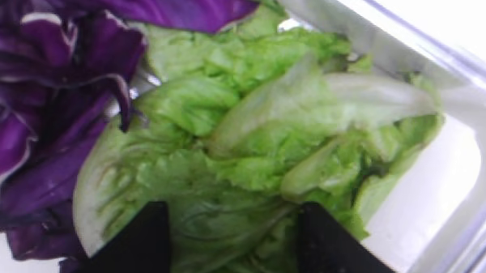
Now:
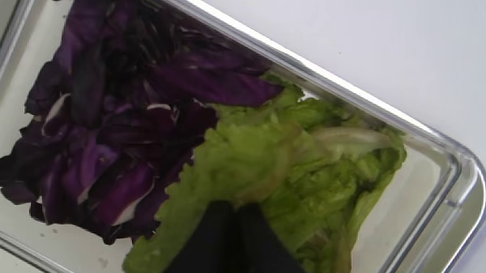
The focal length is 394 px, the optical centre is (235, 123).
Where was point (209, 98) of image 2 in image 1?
[132, 13]
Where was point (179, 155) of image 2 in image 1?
[82, 108]
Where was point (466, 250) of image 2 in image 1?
out of view
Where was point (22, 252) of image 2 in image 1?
out of view
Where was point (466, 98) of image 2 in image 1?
out of view
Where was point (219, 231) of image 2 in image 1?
on the gripper
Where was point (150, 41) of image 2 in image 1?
out of view
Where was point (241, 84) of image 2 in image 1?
out of view
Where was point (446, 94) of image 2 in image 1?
out of view
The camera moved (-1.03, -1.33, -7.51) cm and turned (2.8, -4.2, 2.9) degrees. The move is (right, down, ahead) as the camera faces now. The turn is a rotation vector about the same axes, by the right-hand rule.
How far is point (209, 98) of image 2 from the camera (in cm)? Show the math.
Match in image 1: (132, 13)
Lens distortion: small
With the camera's turn undone = (132, 13) rotated by (-2.8, 4.2, -2.9) degrees = (159, 40)
Disparity in y = 40 - 98 = -58 px
Pixels from centre = 40 - 123 = -83 px
Depth = (focal length · move down - pixels from centre · move ahead) / disparity = (394 · (-1.33) - (-83) · (-7.51)) / (-58) = (-524.02 - 623.33) / (-58) = -1147.35 / (-58) = 19.8 cm
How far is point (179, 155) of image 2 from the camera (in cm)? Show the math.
Match in image 1: (82, 108)
Lens distortion: small
With the camera's turn undone = (82, 108) rotated by (-2.8, 4.2, -2.9) degrees = (114, 134)
Disparity in x = 114 - 179 = -65 px
Pixels from centre = 114 - 235 = -121 px
Depth = (focal length · move right - pixels from centre · move ahead) / disparity = (394 · (-1.03) - (-121) · (-7.51)) / (-65) = (-405.82 - 908.71) / (-65) = -1314.53 / (-65) = 20.2 cm
